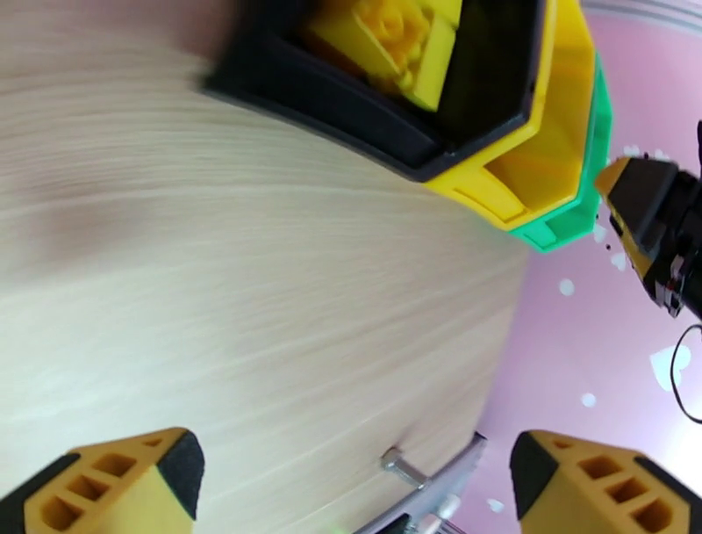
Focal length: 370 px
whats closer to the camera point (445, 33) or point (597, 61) Point (445, 33).
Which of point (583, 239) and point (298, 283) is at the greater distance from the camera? Point (583, 239).
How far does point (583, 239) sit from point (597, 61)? 27.0 cm.
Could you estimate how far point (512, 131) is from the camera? 14.5 cm.
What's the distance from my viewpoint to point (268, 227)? 16.4 cm.
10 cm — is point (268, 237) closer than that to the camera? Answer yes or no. No.
